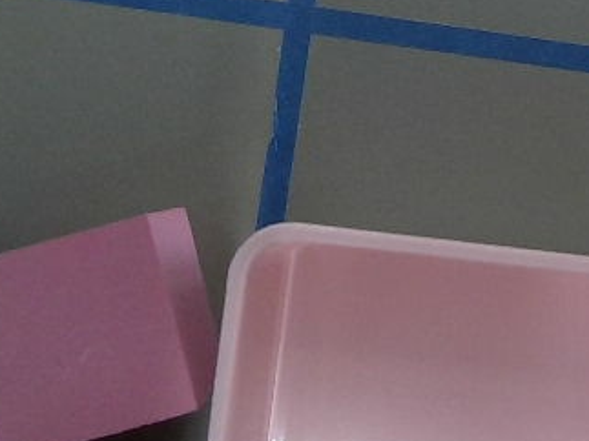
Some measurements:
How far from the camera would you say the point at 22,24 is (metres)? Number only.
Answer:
0.311
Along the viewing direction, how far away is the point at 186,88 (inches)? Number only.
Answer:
12.2
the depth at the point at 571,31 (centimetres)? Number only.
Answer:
30.1
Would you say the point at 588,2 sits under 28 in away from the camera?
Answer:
yes
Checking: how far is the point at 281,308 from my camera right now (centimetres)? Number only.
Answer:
30.9
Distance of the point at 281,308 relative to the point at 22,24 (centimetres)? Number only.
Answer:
13.9
